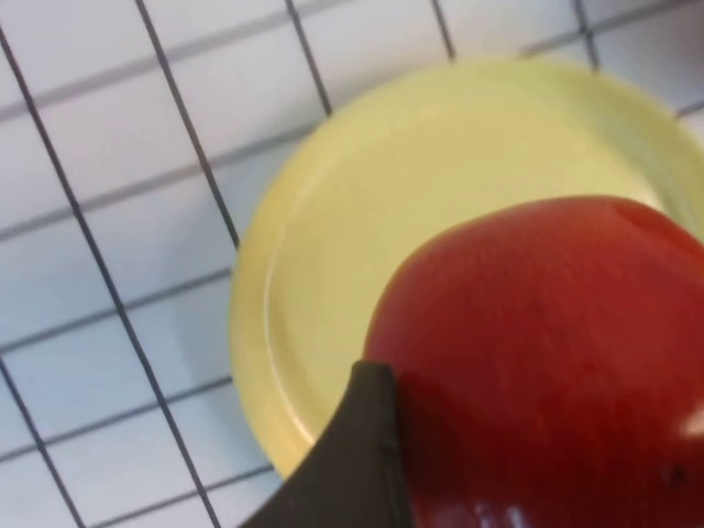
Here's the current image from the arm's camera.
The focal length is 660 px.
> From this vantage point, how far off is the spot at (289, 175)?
9.7 inches
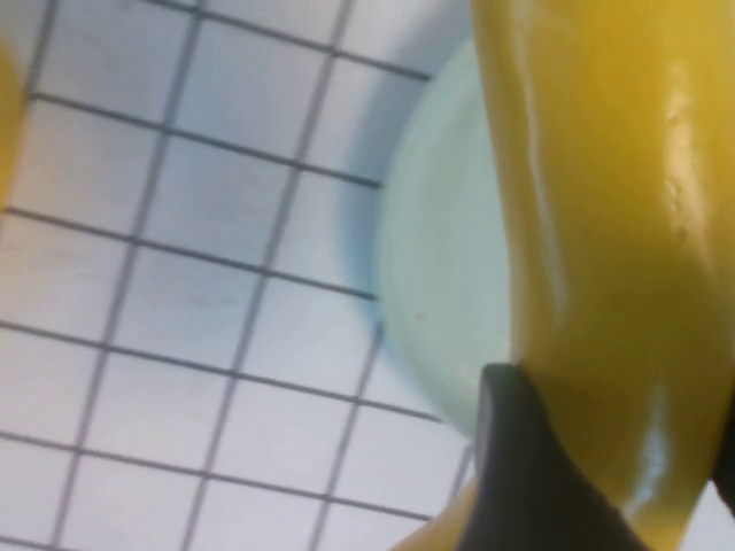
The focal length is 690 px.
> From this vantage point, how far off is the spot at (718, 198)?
3.9 inches
